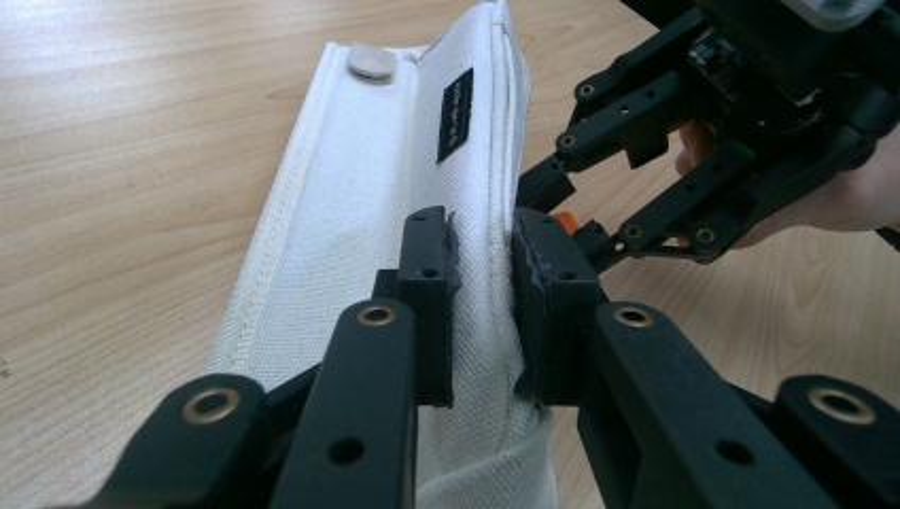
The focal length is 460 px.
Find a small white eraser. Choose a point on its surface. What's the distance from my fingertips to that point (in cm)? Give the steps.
Where the fingertips would meet: pixel (491, 262), depth ≈ 11.2 cm
Small white eraser: pixel (370, 60), depth ≈ 25.2 cm
Ahead = object depth − fingertip depth = 25.2 − 11.2 = 14.0 cm
Right of the fingertips ≈ -5.4 cm
Down from the fingertips ≈ -10.9 cm
Total distance = √(ahead² + right² + down²) = √(14.0² + (-5.4)² + (-10.9)²) = 18.5 cm
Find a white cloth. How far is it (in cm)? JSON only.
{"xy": [361, 174], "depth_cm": 21.1}
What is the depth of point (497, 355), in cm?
9.4
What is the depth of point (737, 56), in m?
0.153
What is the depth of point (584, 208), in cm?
27.6
